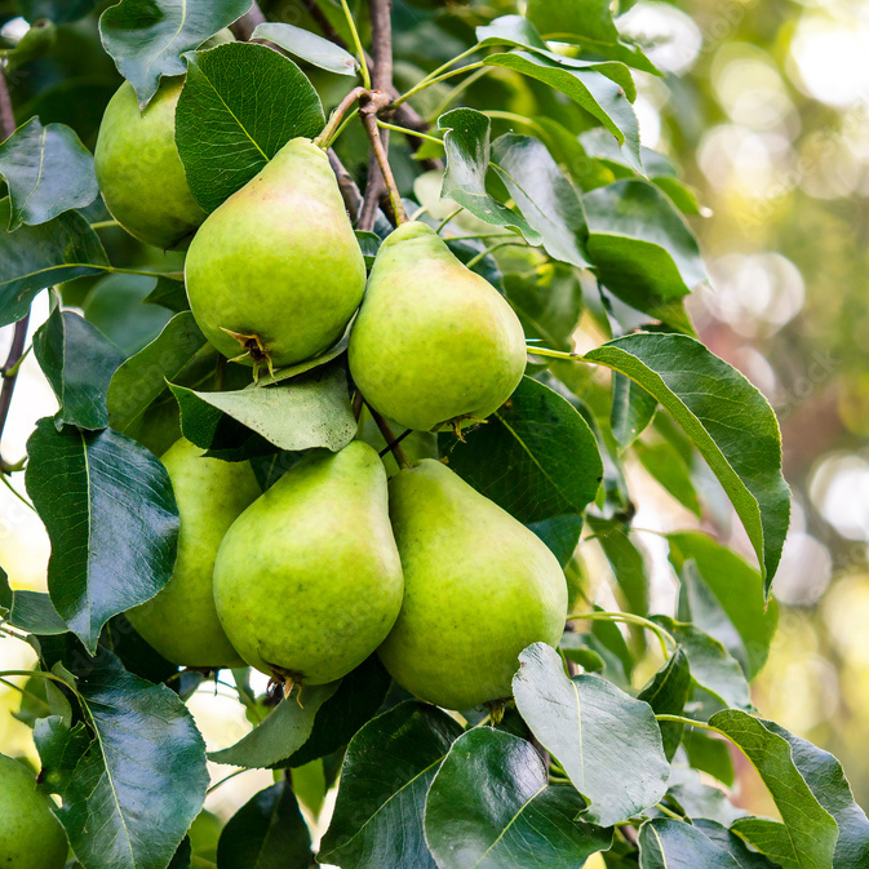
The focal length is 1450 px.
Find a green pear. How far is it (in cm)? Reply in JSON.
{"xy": [466, 590], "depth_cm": 53.3}
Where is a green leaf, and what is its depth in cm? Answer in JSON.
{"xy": [132, 780], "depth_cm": 53.4}
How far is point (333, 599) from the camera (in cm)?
50.9
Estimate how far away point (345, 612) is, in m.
0.511
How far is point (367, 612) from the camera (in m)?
0.516
